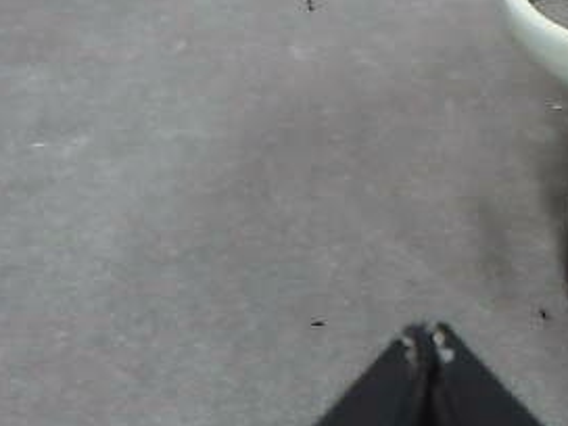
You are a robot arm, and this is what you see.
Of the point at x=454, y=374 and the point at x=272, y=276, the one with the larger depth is the point at x=272, y=276.
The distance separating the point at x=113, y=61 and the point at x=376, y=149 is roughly 15.2cm.
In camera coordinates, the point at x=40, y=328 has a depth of 32.6cm.
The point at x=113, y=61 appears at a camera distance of 47.2cm.
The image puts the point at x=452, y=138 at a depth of 39.2cm.
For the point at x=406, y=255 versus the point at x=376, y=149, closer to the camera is the point at x=406, y=255.
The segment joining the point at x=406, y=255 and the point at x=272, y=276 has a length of 4.7cm.
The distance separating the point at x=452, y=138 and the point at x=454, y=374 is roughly 28.9cm.
